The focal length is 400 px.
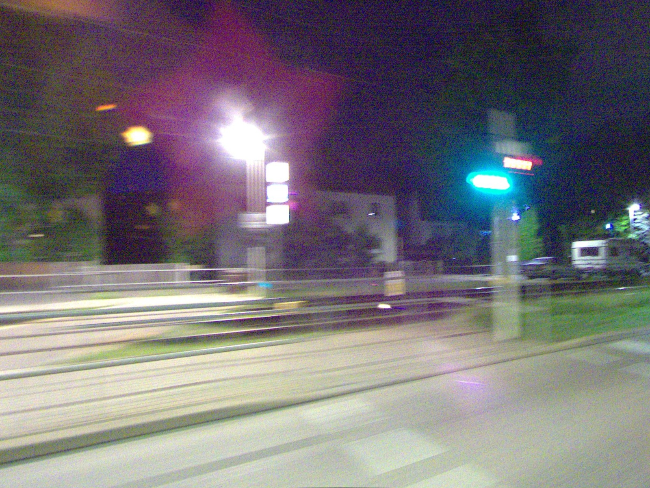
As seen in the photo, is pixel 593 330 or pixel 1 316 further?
pixel 1 316

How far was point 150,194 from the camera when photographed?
66.7 m

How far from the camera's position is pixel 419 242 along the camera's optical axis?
128 ft

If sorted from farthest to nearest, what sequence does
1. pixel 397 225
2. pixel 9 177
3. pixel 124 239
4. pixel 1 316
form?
pixel 397 225 → pixel 124 239 → pixel 9 177 → pixel 1 316

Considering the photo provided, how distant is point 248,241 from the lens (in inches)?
1149

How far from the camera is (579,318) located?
7.72 meters

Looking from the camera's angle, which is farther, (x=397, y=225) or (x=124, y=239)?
(x=397, y=225)

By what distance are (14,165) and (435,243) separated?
3375cm

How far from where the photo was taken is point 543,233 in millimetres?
33277

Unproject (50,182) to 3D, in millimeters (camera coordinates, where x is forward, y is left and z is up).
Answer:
(18284, 12110, 2613)

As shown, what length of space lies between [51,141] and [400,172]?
55.9 meters

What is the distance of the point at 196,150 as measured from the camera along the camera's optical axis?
11155mm

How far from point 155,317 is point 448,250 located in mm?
33711

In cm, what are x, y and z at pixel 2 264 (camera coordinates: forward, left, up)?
(1670, 1294, -79)

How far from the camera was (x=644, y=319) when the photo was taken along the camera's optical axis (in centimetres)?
760

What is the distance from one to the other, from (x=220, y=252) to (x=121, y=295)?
46.4 feet

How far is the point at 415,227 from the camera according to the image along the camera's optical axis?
1656 inches

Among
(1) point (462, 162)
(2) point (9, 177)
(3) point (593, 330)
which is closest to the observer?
(3) point (593, 330)

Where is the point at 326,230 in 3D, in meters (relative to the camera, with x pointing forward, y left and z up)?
(23.30, -0.12, 0.76)

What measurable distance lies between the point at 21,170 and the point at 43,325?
38.8ft

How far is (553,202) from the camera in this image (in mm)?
41126

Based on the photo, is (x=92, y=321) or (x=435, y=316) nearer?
(x=92, y=321)

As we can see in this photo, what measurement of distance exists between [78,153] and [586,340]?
1862 cm
